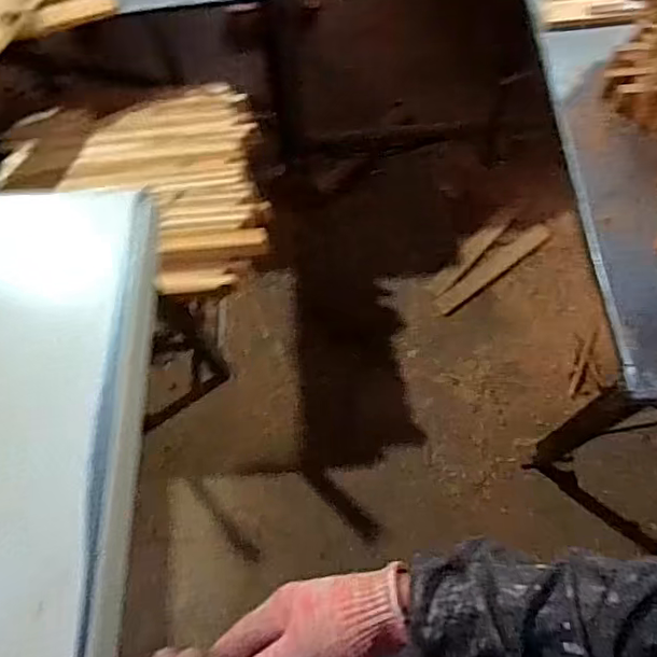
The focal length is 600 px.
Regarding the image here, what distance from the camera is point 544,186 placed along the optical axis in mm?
1600

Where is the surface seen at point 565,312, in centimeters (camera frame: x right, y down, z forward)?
(60.4, -4.0, 153.2)

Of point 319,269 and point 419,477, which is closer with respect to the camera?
point 419,477

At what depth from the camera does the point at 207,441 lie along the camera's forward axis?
149.8cm

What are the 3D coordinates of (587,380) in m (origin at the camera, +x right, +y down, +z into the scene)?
(0.642, 0.129, 1.493)

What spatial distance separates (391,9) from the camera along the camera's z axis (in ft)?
5.211

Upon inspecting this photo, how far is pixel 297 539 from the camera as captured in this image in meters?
1.409

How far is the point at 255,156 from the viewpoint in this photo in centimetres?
164.3

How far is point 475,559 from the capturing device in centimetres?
45.4

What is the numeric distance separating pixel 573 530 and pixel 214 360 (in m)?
0.932

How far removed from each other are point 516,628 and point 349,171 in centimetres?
151.7

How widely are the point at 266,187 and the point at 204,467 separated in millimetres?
770

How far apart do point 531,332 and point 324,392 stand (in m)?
0.612

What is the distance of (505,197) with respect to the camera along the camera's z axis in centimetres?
166.5

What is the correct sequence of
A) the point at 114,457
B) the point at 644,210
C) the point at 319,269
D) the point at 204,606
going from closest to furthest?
the point at 114,457 < the point at 644,210 < the point at 204,606 < the point at 319,269

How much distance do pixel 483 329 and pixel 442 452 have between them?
1.111ft

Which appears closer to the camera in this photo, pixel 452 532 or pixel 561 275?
pixel 452 532

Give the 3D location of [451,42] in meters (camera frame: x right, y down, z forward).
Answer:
(0.324, -0.752, 1.584)

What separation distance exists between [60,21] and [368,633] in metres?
1.217

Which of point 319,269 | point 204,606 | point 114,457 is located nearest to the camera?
point 114,457

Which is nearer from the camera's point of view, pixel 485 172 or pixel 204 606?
pixel 204 606

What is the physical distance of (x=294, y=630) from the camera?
447 millimetres

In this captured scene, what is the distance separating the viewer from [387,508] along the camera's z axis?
1453mm
